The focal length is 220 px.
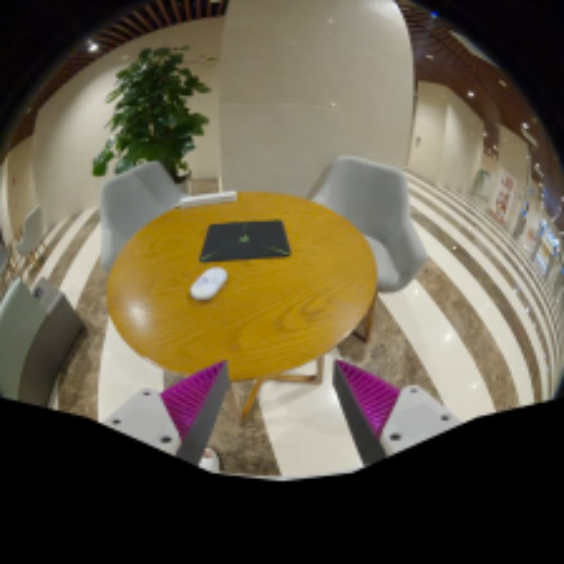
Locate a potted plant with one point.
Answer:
(152, 107)

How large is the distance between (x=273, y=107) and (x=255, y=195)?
640 mm

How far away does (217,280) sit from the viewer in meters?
0.487

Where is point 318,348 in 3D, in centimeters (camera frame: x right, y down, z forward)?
(6.8, 12.7, 39.8)

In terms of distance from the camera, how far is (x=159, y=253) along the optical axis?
0.591m

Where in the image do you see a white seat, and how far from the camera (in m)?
(394,263), 1.123 m

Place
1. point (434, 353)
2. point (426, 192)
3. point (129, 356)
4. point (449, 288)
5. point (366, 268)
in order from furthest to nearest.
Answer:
point (426, 192)
point (449, 288)
point (434, 353)
point (129, 356)
point (366, 268)

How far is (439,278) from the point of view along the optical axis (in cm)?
192.3

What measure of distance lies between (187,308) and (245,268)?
180 millimetres

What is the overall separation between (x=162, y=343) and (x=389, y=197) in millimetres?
1374

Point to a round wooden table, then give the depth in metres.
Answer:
[278,308], 0.464 metres

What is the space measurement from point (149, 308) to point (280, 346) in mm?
313

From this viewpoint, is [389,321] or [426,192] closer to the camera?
[389,321]

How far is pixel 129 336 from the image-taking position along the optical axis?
38.2 cm

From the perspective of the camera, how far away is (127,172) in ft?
3.300

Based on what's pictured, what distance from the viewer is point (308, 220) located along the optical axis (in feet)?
2.450

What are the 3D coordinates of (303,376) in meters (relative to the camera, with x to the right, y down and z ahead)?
(0.118, 0.535, 1.158)

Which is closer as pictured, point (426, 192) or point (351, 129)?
point (351, 129)

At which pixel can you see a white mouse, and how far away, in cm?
(207,285), 47.3 cm

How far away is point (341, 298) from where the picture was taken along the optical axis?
19.38 inches

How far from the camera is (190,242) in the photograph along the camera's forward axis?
0.629 metres
